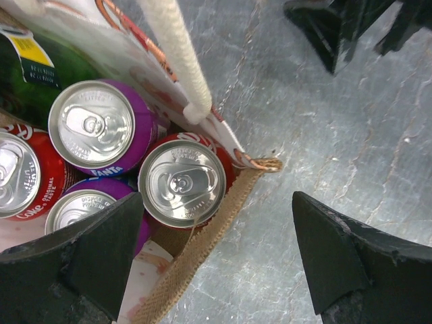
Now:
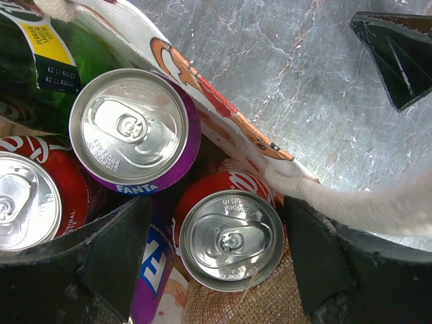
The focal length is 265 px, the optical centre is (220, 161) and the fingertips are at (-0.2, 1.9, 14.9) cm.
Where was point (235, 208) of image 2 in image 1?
[182, 156]
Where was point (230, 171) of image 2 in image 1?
[180, 133]
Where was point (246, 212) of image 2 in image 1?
[191, 158]
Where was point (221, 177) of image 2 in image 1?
[170, 137]
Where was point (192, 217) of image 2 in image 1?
[147, 167]
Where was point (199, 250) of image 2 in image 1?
[155, 193]
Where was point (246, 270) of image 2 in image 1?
[197, 209]
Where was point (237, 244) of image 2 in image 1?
[186, 185]
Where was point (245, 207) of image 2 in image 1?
[189, 154]
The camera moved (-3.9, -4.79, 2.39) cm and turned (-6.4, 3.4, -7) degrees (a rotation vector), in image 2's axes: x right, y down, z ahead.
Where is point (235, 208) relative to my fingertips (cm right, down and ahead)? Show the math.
In image 1: (182, 156)
Lens distortion: small
With the camera's turn undone = (182, 156) rotated by (6.4, -3.4, 7) degrees = (168, 120)
Parallax in y = 120 - 208 = -88 px
Pixels from centre = 120 - 161 = -41 px
Depth = (focal length × move down - pixels from centre × move ahead) / parallax = (265 × (-4.79) - (-41) × 2.39) / (-88) = (-1269.35 - (-97.99)) / (-88) = -1171.36 / (-88) = 13.3 cm
Right of the camera = (x - centre x) × depth / focal length = (235 - 220) × 13.3 / 265 = 0.8 cm
Down from the camera = (y - centre y) × depth / focal length = (208 - 161) × 13.3 / 265 = 2.4 cm
Offset = (right, down, depth) - fingertips = (0.8, 2.4, 13.3) - (-0.2, 1.9, 14.9) = (1.0, 0.5, -1.6) cm
Is that point where the fingertips would close? yes
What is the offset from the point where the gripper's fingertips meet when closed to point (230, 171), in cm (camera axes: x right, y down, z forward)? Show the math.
In image 1: (180, 133)
Lens distortion: small
With the camera's turn undone = (180, 133) rotated by (6.4, -3.4, 7) degrees = (169, 96)
Parallax in y = 96 - 171 = -75 px
Pixels from centre = 96 - 161 = -65 px
Depth = (focal length × move down - pixels from centre × move ahead) / parallax = (265 × (-4.79) - (-65) × 2.39) / (-75) = (-1269.35 - (-155.35)) / (-75) = -1114 / (-75) = 14.9 cm
Right of the camera = (x - centre x) × depth / focal length = (230 - 220) × 14.9 / 265 = 0.6 cm
Down from the camera = (y - centre y) × depth / focal length = (171 - 161) × 14.9 / 265 = 0.6 cm
Offset = (right, down, depth) - fingertips = (0.6, 0.6, 14.9) - (-0.2, 1.9, 14.9) = (0.8, -1.3, 0.0) cm
Is that point where the fingertips would close? maybe
